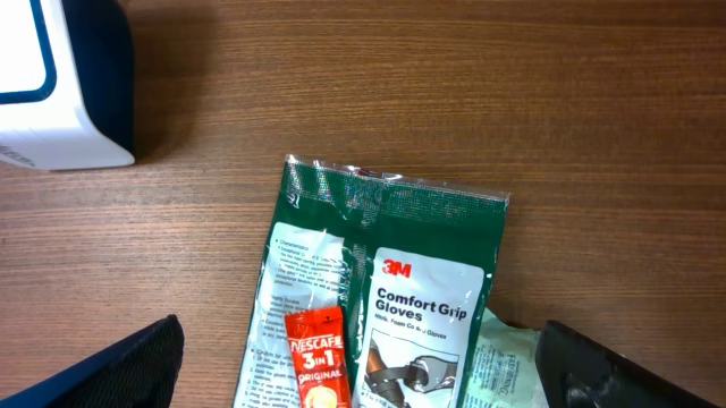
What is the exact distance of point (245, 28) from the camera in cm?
26.4

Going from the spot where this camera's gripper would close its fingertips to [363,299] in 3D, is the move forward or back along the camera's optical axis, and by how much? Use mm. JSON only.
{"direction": "forward", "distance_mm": 114}

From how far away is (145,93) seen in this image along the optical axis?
0.264 m

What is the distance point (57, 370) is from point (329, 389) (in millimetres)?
191

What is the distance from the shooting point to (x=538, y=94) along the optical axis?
0.241m

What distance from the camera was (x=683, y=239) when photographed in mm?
223

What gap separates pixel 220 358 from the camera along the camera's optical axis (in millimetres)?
237

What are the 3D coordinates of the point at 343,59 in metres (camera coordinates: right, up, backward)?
(-0.011, 0.100, -0.255)

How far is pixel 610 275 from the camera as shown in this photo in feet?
0.735

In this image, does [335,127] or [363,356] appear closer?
[363,356]

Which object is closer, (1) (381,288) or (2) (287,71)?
(1) (381,288)

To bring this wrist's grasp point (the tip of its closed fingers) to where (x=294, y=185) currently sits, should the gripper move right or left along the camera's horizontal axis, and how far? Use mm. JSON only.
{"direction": "left", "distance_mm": 40}

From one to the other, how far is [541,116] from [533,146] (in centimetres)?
2.1

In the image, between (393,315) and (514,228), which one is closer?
(393,315)

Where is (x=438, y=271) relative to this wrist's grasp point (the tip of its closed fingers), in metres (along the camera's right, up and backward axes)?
(0.044, -0.003, -0.108)

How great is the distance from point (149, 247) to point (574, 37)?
320 mm

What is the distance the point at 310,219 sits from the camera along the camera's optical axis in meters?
0.224

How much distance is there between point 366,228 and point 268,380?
11.0 cm

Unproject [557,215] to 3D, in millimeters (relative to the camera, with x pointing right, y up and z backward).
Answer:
(125, -8, -231)

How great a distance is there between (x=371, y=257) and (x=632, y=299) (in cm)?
16.2

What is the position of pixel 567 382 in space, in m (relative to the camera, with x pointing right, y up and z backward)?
(0.047, -0.040, -0.082)

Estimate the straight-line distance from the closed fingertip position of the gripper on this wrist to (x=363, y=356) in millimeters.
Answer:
124

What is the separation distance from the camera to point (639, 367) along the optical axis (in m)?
0.068

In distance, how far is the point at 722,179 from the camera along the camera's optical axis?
0.740 ft

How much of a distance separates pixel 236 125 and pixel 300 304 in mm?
130
